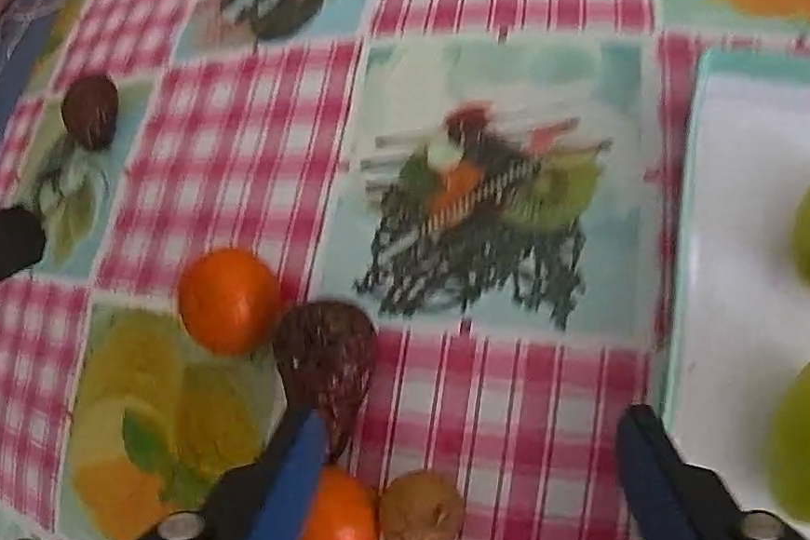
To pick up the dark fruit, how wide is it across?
0.029 metres.

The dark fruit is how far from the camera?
0.163 metres.

